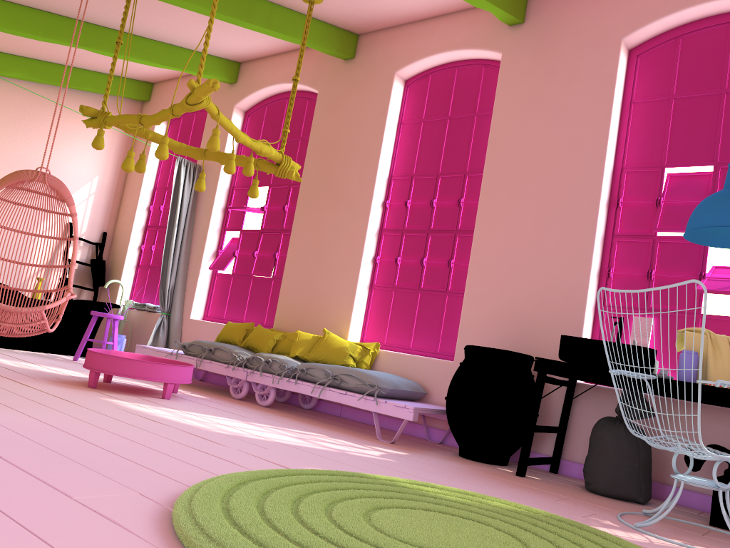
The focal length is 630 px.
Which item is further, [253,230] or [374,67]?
[253,230]

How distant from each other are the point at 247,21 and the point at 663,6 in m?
3.56

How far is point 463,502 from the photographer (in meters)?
2.82

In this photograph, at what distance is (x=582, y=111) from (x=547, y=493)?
3142 mm

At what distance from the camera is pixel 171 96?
30.3 ft

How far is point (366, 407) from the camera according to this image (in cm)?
501

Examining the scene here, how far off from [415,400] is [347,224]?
203 cm

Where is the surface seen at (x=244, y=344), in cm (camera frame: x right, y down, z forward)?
(-124, 65, 651)

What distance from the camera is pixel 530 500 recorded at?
3466 millimetres

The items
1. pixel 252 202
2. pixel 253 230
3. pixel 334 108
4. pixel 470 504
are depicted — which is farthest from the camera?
pixel 252 202

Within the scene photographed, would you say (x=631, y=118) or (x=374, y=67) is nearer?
(x=631, y=118)

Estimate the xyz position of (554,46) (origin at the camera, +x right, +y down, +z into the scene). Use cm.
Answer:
(166, -206, 555)

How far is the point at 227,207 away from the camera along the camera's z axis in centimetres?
821

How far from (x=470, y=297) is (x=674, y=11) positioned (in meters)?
2.77

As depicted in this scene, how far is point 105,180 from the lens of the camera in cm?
931

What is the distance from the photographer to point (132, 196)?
9336 mm

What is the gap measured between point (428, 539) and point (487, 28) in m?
5.19

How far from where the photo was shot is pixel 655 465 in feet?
14.5

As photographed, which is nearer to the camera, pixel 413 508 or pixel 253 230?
pixel 413 508

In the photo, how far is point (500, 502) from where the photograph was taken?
299 centimetres

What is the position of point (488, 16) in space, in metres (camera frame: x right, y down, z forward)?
(1.18, -2.53, 6.04)

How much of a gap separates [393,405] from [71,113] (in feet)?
22.2

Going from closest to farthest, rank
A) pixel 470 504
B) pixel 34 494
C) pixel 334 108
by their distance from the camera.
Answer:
pixel 34 494 < pixel 470 504 < pixel 334 108
